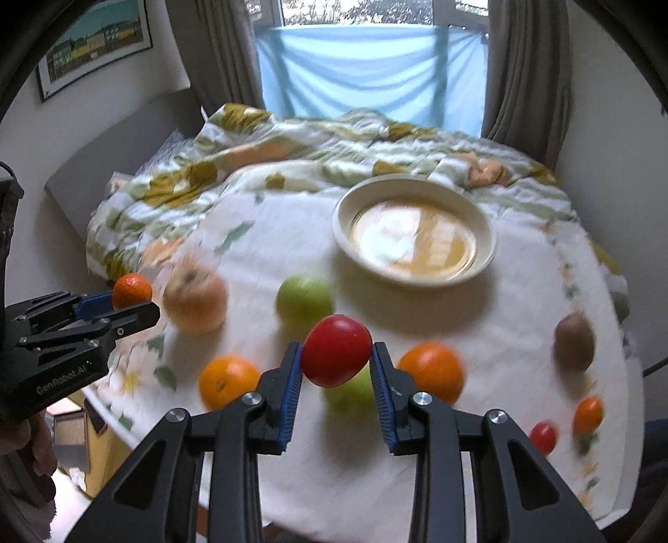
Question: Does the camera see the red tomato @ (336, 350) at a greater distance than the pale apple @ (195, 300)? True or false?
Answer: false

Question: In terms of distance to the camera, which is greater: the floral duvet @ (251, 167) or the point at (490, 134)? Reply in plain English.
Answer: The point at (490, 134).

Question: How far does the camera sit from the cream plate @ (484, 234)? Reply in plain English.
Answer: Roughly 10.7 in from the viewpoint.

